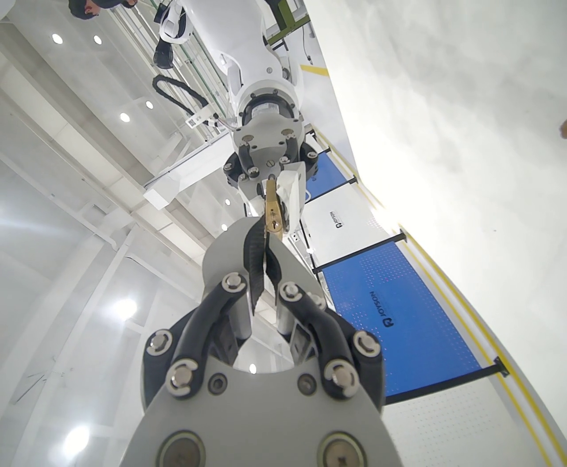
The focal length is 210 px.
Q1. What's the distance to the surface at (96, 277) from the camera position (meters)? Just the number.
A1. 2.90

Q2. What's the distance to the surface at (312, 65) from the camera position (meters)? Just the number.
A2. 2.89

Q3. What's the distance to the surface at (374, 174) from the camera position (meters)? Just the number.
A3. 0.58

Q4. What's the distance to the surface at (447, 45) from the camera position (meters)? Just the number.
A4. 0.18

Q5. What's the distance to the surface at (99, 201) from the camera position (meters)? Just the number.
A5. 3.45

